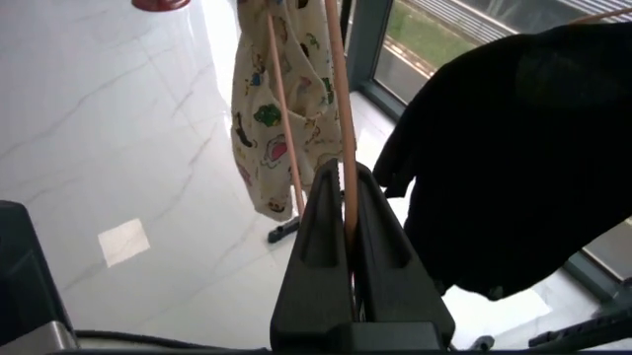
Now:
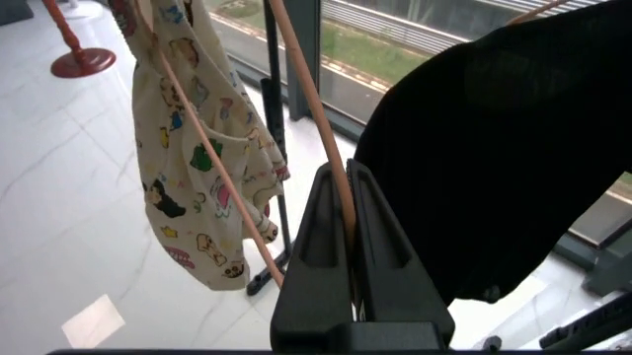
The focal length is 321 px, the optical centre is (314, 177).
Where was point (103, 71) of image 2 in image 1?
[176, 10]
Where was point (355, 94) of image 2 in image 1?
[412, 81]
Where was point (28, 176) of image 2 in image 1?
[99, 93]
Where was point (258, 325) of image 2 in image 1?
[272, 270]
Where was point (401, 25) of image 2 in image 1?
[477, 18]
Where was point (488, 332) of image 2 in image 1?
[483, 331]
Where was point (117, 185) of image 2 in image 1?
[172, 118]
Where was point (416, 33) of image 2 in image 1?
[491, 29]
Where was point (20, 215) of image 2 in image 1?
[88, 126]
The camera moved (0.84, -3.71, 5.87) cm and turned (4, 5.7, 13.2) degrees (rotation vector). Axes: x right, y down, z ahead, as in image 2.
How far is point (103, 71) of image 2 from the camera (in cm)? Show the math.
In image 1: (176, 10)
Lens distortion: small
Corrected for the turn = (176, 10) rotated by (-4, -5.7, -13.2) degrees = (108, 69)
Parallax in x = 108 - 103 = 5 px, too small to triangulate
Depth by eye ≈ 207.6 cm
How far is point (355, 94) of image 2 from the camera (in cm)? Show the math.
In image 1: (412, 81)
Lens distortion: small
Corrected for the turn = (412, 81) rotated by (-4, -5.7, -13.2) degrees = (356, 91)
Parallax in y = 91 - 94 = -3 px, too small to triangulate
Depth by eye ≈ 154.3 cm
